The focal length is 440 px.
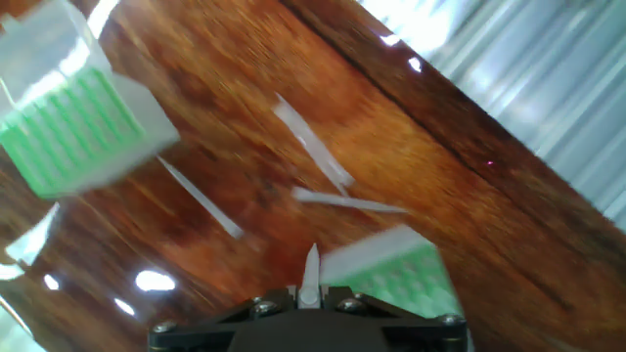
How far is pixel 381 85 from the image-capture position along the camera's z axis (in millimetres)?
340
